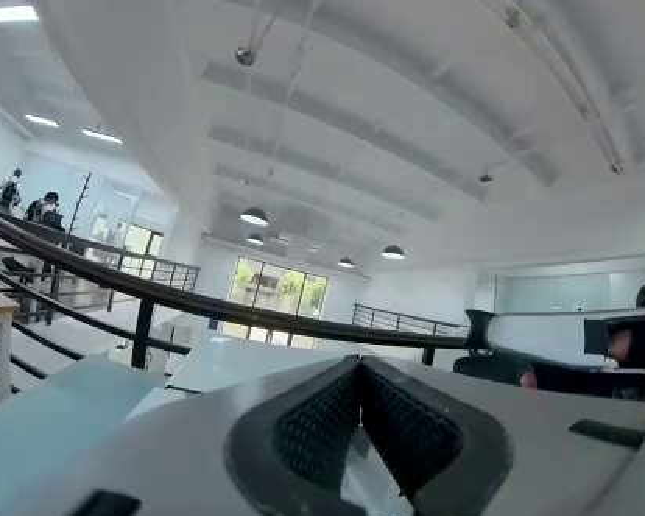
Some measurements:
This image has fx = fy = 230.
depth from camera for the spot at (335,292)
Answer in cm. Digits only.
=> 622.0
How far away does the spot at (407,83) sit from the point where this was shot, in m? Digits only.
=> 2.096
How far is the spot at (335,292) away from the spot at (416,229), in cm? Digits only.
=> 271.3
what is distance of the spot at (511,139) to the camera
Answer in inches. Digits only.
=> 93.4
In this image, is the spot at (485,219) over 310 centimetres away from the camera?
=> Yes
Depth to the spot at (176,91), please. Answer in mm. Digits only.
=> 2747
